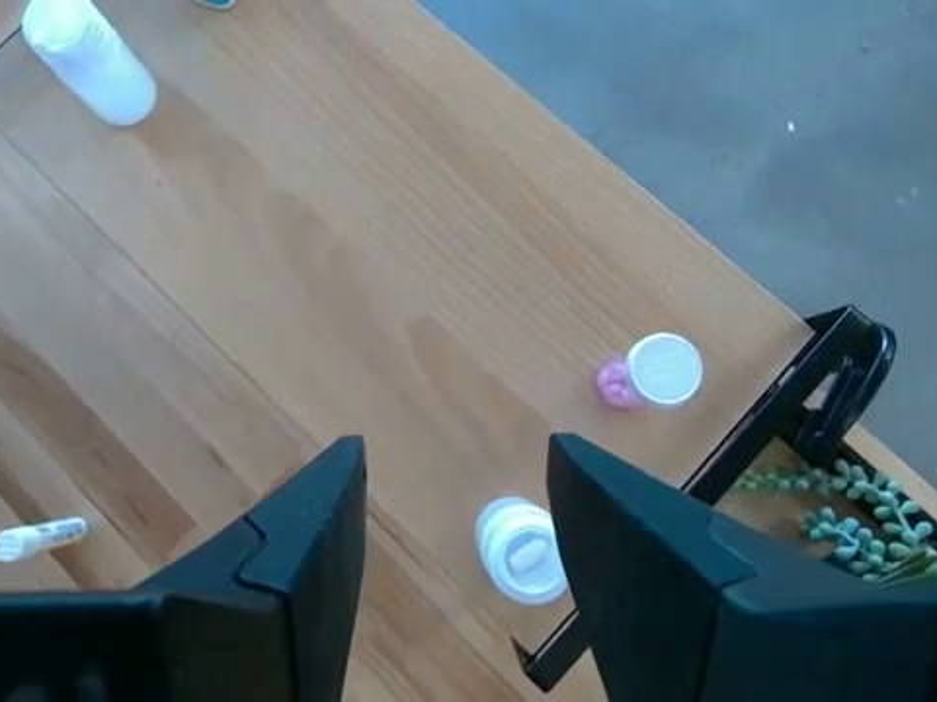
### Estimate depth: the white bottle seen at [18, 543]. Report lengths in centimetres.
~36.8 cm

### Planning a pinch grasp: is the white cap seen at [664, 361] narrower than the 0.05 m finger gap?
yes

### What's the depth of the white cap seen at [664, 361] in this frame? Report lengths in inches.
~9.0 in

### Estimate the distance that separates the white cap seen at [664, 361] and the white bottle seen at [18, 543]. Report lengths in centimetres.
~36.8 cm

